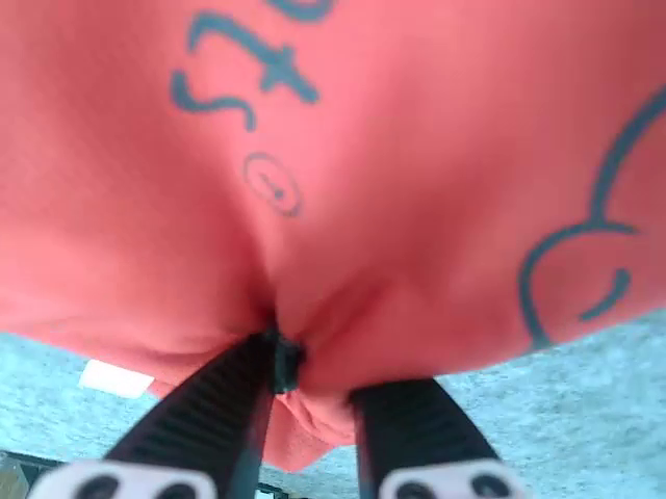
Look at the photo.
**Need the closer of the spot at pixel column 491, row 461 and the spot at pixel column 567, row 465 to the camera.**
the spot at pixel column 491, row 461

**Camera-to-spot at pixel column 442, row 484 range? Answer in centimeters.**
approximately 7.3 centimetres

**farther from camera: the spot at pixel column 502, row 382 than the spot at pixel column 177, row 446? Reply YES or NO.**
YES

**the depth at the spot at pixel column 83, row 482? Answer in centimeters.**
approximately 6.8 centimetres

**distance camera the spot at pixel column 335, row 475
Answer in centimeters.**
approximately 22.1 centimetres

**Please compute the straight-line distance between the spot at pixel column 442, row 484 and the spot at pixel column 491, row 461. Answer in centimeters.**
approximately 1.2 centimetres

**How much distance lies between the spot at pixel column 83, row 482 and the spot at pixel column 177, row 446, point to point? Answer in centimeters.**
approximately 1.6 centimetres

